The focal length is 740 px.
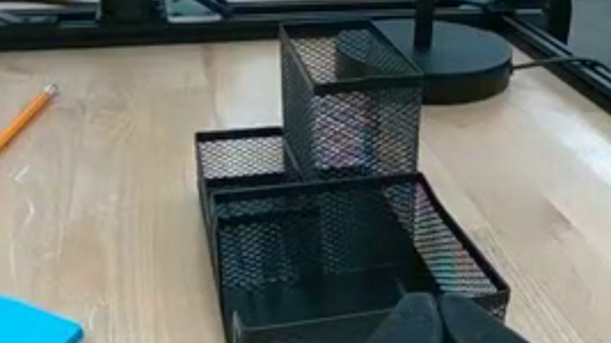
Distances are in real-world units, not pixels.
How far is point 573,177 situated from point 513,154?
0.047 meters

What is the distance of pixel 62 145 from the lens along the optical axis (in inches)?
20.23

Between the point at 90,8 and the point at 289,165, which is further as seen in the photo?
the point at 90,8

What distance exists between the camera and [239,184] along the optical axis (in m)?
0.449

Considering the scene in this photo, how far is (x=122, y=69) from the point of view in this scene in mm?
645

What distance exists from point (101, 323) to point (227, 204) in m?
0.079

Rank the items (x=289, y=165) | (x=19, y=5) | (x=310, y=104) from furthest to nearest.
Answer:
(x=19, y=5) → (x=289, y=165) → (x=310, y=104)

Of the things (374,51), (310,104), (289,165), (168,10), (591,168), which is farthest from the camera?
(168,10)

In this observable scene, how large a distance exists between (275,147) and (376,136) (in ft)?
0.356

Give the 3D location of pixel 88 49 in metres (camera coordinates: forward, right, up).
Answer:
(0.693, -0.196, 0.111)

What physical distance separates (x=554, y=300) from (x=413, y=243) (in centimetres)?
7.5

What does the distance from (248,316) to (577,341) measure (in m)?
0.151

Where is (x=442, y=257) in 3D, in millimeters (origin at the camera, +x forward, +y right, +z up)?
(337, 64, -40)

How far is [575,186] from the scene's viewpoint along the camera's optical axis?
460 mm

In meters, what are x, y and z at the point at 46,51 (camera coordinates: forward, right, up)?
(0.684, -0.230, 0.107)

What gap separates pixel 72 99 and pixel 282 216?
297 mm

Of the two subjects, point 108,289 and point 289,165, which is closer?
point 108,289

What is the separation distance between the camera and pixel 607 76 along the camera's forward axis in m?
0.596

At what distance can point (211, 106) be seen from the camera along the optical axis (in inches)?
22.61

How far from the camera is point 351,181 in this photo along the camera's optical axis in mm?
356

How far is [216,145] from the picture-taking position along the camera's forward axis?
17.45 inches

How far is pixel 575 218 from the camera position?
1.395 feet

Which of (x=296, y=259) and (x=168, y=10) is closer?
(x=296, y=259)
